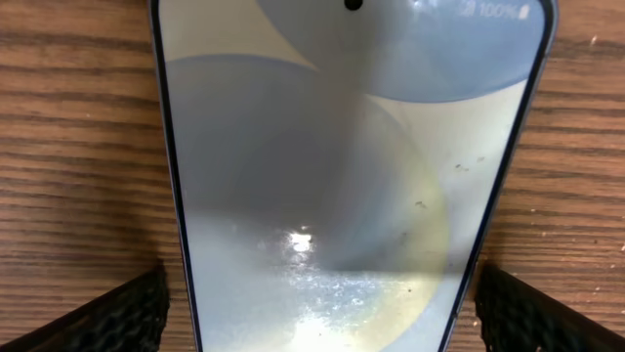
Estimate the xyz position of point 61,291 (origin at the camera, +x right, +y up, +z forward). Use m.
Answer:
(-0.079, -0.036, 0.098)

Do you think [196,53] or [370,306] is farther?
[370,306]

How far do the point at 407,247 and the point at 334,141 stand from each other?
0.037 m

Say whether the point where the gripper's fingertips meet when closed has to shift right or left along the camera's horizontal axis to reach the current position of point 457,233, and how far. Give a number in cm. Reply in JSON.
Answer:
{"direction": "right", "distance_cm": 4.0}

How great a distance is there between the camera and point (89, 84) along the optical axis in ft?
0.235

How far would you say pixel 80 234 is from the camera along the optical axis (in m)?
0.089

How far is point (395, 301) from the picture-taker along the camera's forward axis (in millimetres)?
95

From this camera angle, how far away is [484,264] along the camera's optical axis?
0.093m

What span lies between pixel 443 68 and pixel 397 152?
0.020 meters

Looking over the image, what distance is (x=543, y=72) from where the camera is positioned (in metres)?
0.070

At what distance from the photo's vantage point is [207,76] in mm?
68

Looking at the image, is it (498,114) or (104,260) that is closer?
(498,114)

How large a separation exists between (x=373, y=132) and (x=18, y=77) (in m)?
0.082

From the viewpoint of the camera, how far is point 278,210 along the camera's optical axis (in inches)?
3.23

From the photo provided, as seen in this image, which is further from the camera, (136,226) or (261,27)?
(136,226)

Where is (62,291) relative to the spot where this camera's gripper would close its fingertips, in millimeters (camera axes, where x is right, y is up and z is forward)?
(-77, -2, 3)

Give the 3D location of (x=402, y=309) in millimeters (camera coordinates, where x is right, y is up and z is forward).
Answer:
(27, -40, 96)

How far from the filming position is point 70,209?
0.280ft

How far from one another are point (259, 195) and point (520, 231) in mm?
73

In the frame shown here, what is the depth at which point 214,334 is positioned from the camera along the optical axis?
0.102 metres

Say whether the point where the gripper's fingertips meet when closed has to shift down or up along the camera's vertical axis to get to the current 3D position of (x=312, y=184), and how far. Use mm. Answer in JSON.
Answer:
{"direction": "up", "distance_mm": 32}

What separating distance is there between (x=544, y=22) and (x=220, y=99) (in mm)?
69

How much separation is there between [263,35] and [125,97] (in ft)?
0.117

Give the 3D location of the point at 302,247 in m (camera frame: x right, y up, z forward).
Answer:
(-0.003, -0.019, 0.087)

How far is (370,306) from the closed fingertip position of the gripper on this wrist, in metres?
0.019
